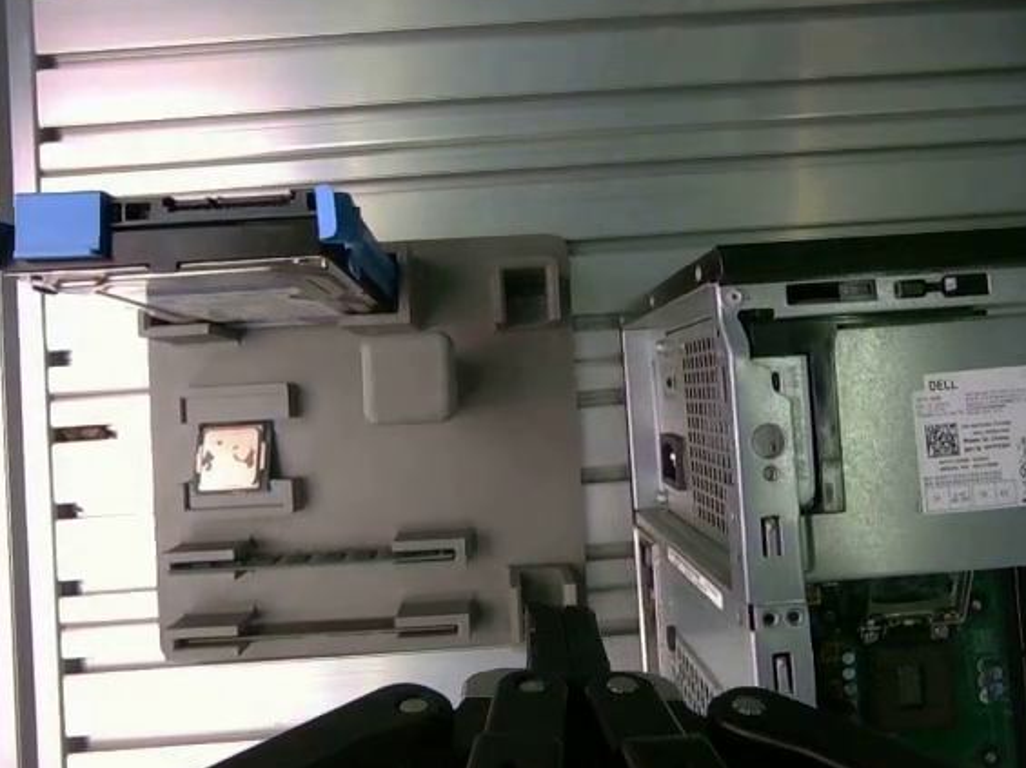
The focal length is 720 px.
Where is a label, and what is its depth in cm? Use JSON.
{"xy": [1003, 433], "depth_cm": 21.8}
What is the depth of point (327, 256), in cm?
22.6
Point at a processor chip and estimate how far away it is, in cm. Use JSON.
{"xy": [231, 460], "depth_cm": 35.6}
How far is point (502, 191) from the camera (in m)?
0.381
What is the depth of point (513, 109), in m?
0.383
